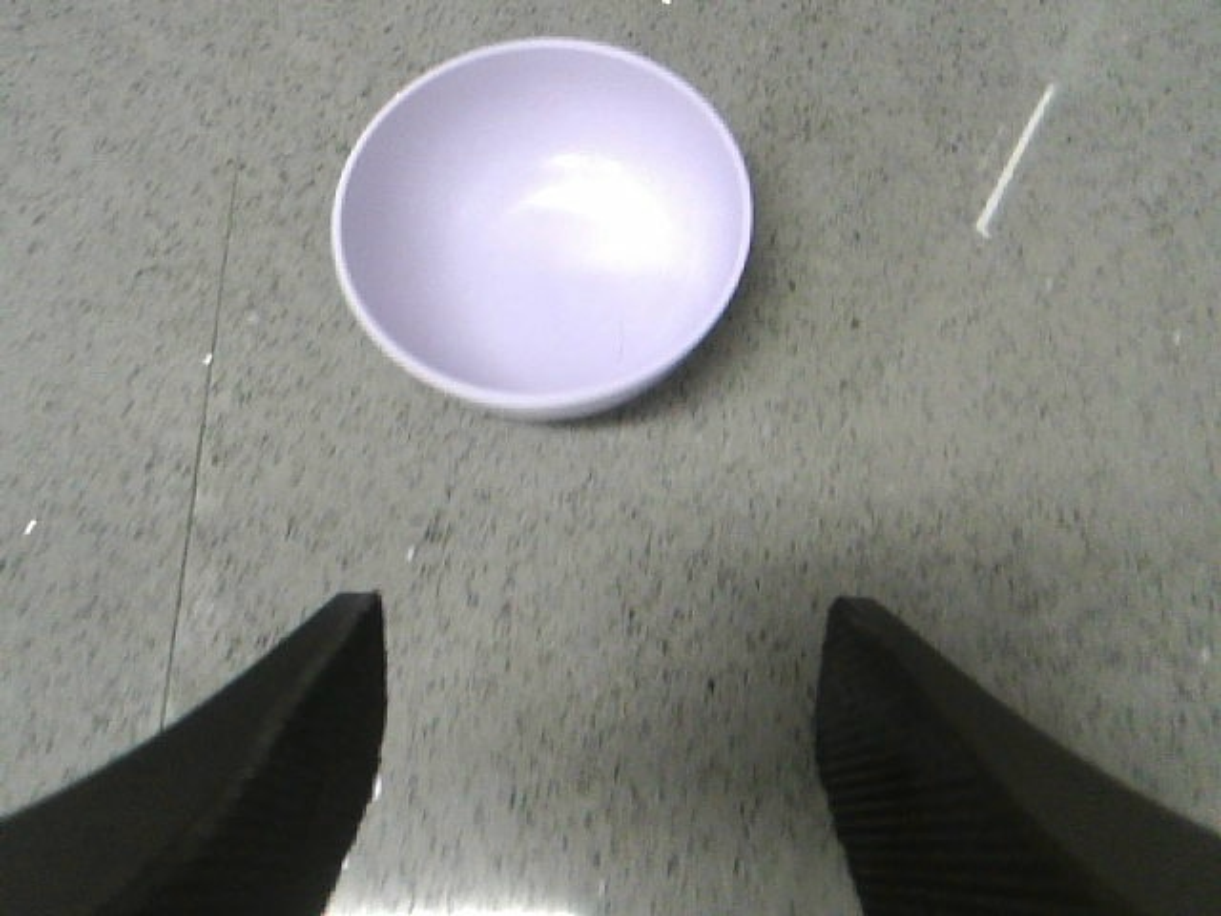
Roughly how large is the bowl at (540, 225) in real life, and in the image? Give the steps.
Actual size: about 13.4 cm
Edges: (400, 366), (683, 83)
Apparent size = sqrt((683 - 400)^2 + (366 - 83)^2) = 400 px
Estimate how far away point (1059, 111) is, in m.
0.383
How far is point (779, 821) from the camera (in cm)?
28.8
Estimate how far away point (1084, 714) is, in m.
0.297
